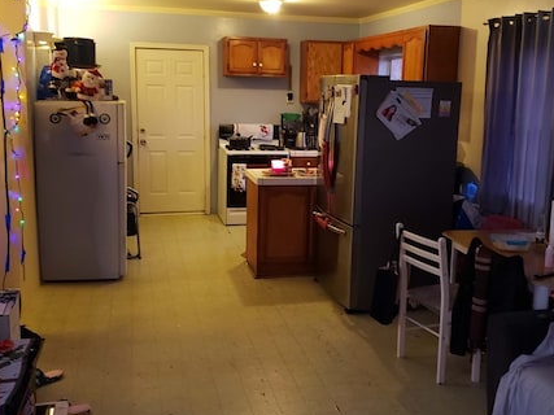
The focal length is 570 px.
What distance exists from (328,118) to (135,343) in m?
1.97

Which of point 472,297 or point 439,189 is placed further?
point 439,189

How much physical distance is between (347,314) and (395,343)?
48cm

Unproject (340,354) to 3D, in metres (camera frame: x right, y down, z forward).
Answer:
(0.38, 0.86, 3.39)

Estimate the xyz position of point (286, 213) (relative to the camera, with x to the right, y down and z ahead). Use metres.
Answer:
(0.07, 0.04, 4.56)

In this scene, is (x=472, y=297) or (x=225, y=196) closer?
(x=472, y=297)

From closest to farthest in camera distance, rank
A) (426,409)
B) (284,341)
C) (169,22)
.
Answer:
1. (426,409)
2. (284,341)
3. (169,22)

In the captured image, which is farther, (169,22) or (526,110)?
(169,22)

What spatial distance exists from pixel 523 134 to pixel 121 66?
4.28 meters

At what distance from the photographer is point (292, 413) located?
278cm

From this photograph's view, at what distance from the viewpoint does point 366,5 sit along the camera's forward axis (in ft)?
18.2

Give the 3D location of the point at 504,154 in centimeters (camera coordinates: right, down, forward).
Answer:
(161, -37, 400)

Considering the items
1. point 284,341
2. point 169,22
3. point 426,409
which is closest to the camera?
point 426,409

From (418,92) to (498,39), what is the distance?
854 millimetres

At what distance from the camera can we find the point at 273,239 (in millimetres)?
4592

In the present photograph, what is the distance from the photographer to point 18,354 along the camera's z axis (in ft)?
7.18

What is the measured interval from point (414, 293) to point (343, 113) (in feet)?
4.24

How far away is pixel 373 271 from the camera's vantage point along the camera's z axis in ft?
12.8

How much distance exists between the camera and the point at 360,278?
389 centimetres

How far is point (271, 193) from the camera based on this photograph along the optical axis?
4.49m

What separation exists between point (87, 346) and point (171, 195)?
3423 mm

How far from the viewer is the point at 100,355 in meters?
3.31

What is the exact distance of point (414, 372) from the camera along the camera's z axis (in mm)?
3193
